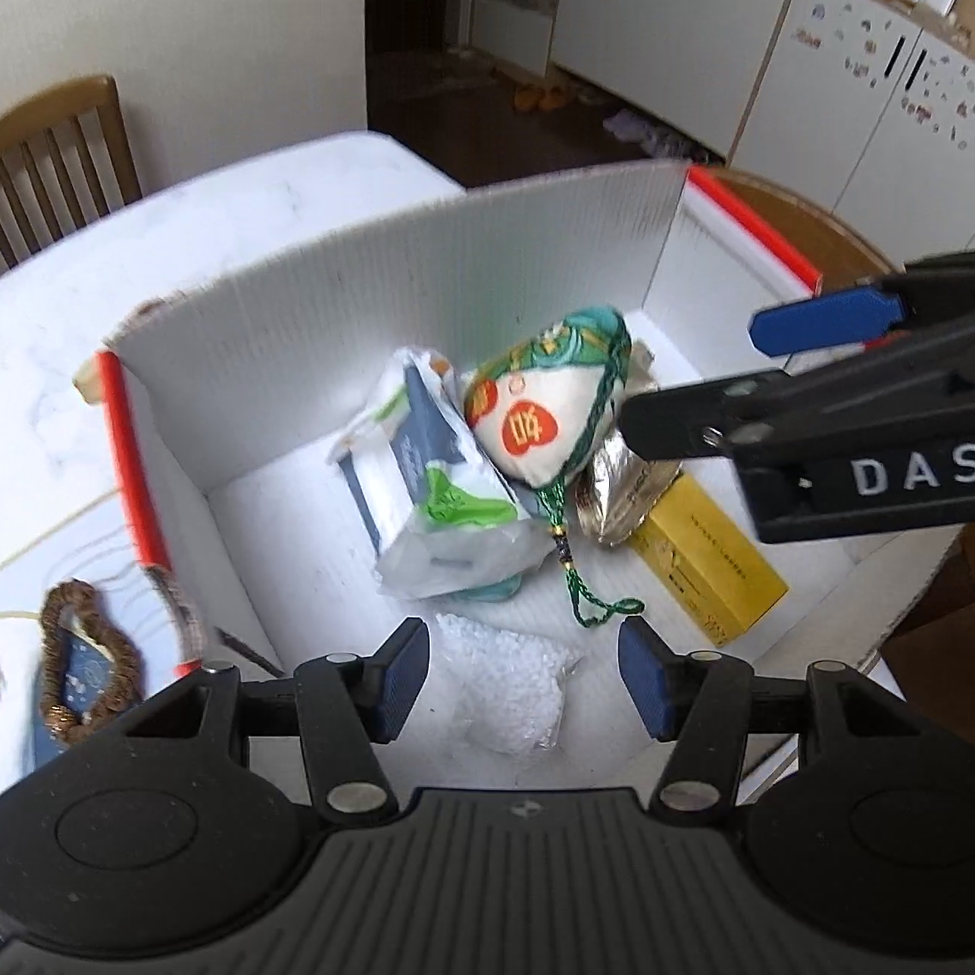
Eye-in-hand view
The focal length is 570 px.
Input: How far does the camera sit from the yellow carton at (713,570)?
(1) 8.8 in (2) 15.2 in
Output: 1
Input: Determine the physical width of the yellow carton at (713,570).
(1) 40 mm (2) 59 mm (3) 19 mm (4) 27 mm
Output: 1
